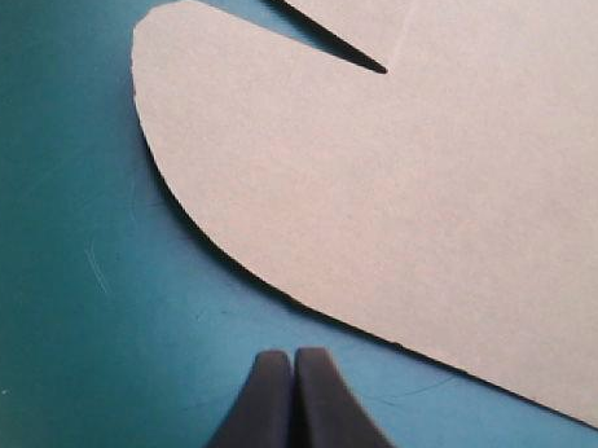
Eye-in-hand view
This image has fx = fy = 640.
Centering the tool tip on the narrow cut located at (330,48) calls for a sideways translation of 2 centimeters to the right.
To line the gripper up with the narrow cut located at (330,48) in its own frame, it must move 5 centimeters up.
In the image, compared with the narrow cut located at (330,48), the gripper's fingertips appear lower.
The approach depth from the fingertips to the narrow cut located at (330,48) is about 16 centimeters.
